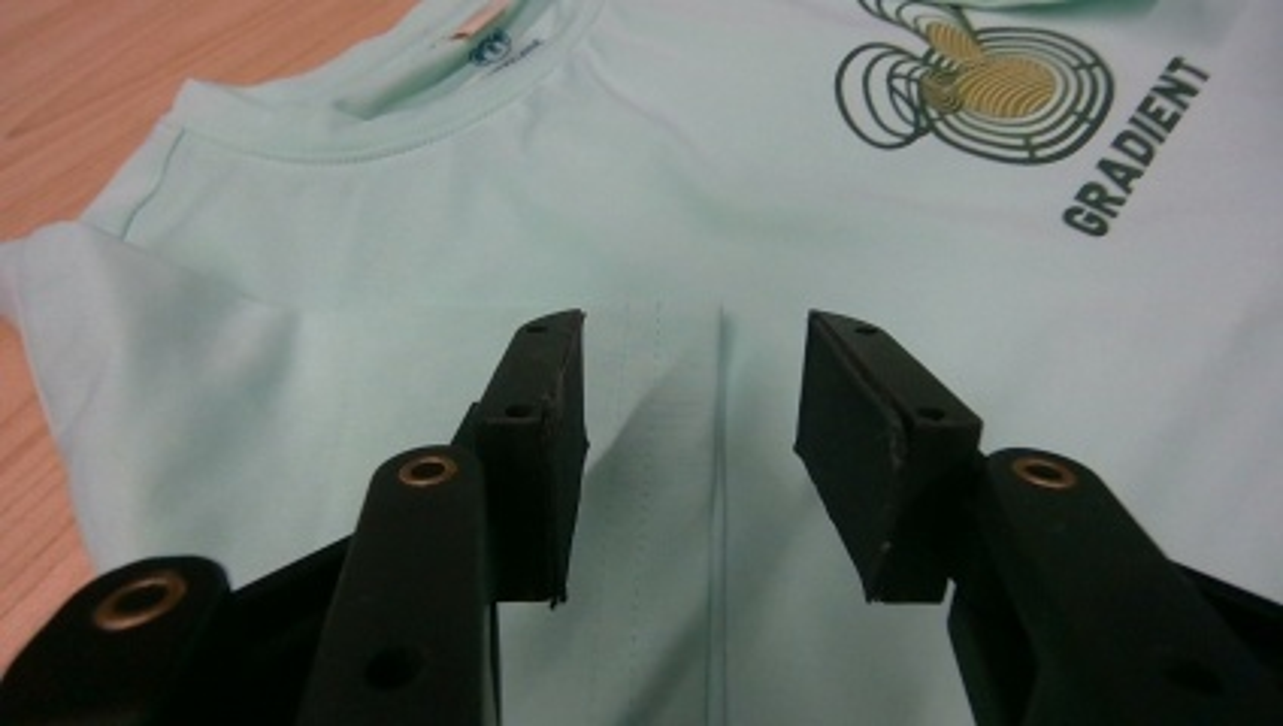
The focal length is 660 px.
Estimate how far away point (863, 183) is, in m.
0.151
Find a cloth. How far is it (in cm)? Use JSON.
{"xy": [978, 176], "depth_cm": 15.1}
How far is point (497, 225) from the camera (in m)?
0.147
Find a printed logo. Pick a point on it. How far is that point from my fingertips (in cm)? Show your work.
Where the fingertips would meet: at (670, 334), depth ≈ 10.8 cm
Printed logo: at (1003, 89), depth ≈ 16.4 cm
Ahead = object depth − fingertip depth = 16.4 − 10.8 = 5.6 cm
Right of the fingertips ≈ 8.6 cm
Down from the fingertips ≈ -6.4 cm
Distance = √(ahead² + right² + down²) = √(5.6² + 8.6² + (-6.4)²) = 12.1 cm
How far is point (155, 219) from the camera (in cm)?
15.1
